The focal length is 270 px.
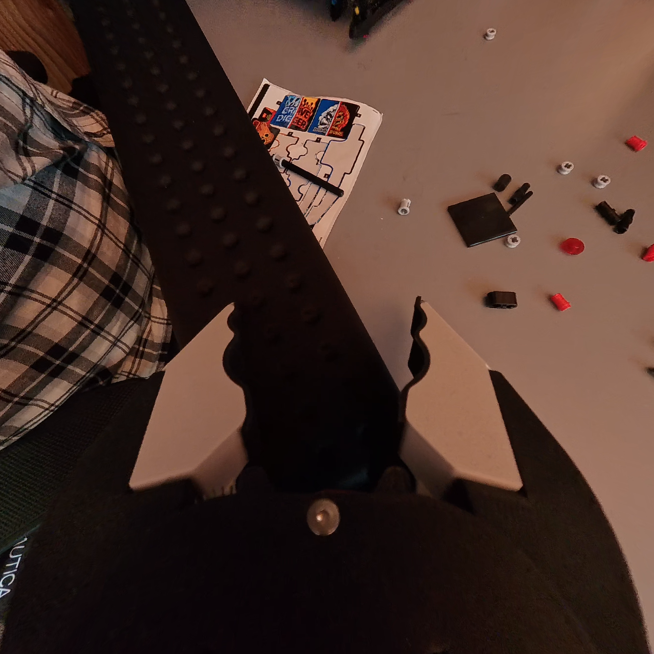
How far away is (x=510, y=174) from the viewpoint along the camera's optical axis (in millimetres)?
189

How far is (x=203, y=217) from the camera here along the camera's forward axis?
172 mm

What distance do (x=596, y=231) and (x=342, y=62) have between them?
0.234 m

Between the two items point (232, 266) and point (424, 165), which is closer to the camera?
point (232, 266)

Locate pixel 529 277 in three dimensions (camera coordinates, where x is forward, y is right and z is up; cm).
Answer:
(16.7, 12.3, 3.0)

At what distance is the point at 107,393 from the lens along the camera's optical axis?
0.845 feet

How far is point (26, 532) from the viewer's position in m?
0.223

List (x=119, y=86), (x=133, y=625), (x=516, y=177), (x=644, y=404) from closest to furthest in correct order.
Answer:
1. (x=133, y=625)
2. (x=644, y=404)
3. (x=516, y=177)
4. (x=119, y=86)

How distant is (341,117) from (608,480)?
278mm

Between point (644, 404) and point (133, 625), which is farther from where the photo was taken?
point (644, 404)

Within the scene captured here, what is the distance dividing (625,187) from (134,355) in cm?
43.3

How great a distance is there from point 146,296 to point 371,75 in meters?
0.294

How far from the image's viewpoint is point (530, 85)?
0.210m

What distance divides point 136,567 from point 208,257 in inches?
5.89

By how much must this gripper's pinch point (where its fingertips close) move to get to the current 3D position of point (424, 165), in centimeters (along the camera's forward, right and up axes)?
(4.4, 7.0, 10.1)

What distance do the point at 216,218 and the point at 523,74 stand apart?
0.851 feet

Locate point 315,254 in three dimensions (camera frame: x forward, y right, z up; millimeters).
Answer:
(162, -7, 43)

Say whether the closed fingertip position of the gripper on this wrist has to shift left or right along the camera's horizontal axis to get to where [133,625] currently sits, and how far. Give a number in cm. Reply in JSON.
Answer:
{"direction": "left", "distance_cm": 2.7}

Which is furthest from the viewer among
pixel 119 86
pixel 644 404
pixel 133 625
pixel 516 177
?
pixel 119 86

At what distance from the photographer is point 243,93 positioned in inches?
9.11

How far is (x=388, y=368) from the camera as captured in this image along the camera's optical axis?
157 mm

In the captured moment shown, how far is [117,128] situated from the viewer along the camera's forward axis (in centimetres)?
20.1

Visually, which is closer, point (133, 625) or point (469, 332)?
point (133, 625)

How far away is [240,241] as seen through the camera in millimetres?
165

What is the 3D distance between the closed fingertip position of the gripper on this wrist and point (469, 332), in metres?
0.085

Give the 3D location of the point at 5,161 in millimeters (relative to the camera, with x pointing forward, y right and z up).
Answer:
(170, -199, 103)

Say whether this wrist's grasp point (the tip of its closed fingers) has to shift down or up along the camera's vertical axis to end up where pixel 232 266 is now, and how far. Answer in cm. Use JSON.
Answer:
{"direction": "up", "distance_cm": 2.0}
